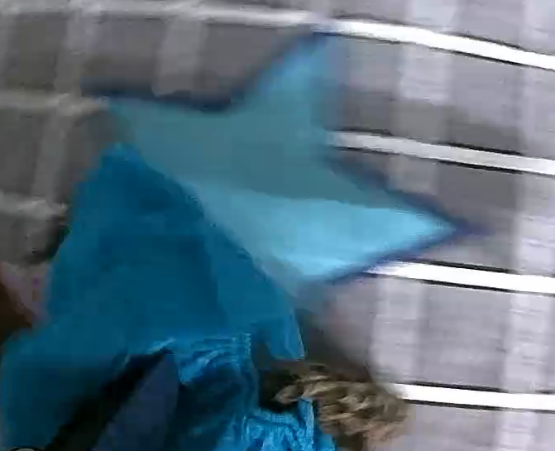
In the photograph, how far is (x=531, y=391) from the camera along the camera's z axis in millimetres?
145

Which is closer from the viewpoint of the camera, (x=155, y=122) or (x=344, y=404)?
(x=344, y=404)

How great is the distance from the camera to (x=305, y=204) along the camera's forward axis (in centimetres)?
16.1

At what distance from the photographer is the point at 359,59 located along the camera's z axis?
163 millimetres

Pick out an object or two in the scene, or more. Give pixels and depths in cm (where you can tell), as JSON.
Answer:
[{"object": "bright blue crinkled cloth", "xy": [192, 384]}, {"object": "leopard-print scrunchie", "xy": [374, 418], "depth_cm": 14.8}]

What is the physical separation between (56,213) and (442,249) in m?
0.133

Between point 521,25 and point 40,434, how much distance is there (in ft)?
0.622

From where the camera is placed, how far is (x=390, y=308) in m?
0.154

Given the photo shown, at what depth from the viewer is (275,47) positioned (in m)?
0.167

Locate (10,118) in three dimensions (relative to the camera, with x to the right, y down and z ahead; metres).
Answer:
(-0.107, -0.039, 0.179)

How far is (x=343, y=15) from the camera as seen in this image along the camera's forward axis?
0.541 ft

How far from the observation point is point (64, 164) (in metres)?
0.174

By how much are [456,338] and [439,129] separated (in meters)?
0.068

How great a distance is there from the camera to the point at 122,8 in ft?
0.580

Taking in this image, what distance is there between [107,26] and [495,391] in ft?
0.614

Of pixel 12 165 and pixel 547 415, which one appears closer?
pixel 547 415

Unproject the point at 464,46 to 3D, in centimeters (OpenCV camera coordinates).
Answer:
(6.2, -6.1, 15.8)
